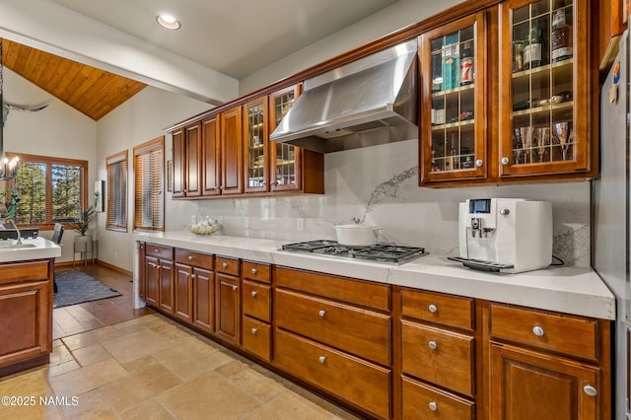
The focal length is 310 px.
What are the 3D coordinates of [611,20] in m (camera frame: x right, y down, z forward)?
(1.04, -0.67, 1.08)

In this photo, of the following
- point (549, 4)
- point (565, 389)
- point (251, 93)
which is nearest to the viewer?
point (565, 389)

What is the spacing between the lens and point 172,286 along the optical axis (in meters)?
3.34

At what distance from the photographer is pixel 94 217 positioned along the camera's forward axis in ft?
24.3

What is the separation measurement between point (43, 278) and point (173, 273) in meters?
1.08

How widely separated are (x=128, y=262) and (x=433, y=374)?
6.12 meters

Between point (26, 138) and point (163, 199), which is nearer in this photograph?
point (163, 199)

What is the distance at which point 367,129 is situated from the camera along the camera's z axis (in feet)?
7.75

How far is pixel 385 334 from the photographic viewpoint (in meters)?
1.70

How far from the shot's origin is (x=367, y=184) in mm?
2521

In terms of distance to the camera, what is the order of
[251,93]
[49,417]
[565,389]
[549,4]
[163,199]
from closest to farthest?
[565,389] < [549,4] < [49,417] < [251,93] < [163,199]

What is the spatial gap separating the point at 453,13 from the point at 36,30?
3127 millimetres

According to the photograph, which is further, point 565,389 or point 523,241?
point 523,241

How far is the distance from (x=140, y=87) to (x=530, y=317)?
6462 mm

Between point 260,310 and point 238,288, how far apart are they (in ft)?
1.04

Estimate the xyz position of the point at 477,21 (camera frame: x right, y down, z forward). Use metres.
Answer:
(0.88, -1.02, 1.67)

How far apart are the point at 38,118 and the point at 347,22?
7.24 metres

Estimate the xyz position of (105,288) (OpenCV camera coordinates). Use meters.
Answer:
(-3.39, 1.26, 4.97)

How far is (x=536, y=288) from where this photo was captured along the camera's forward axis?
124 centimetres

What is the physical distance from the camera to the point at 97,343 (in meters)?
2.93

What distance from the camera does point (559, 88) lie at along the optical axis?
58.2 inches

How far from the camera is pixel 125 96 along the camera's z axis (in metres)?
6.02
